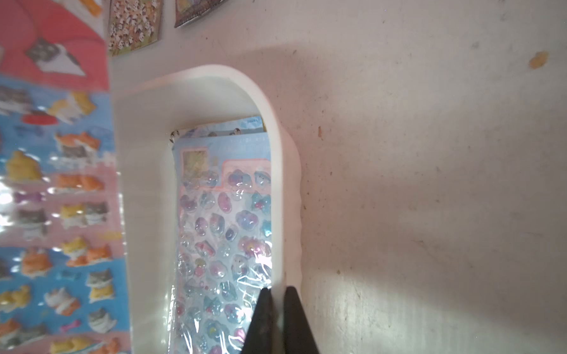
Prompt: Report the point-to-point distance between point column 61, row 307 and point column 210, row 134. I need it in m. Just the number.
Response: 0.119

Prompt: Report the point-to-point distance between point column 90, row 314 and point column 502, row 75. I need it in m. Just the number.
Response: 0.235

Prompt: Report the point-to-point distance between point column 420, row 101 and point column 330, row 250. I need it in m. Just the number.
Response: 0.103

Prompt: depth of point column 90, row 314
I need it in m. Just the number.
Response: 0.096

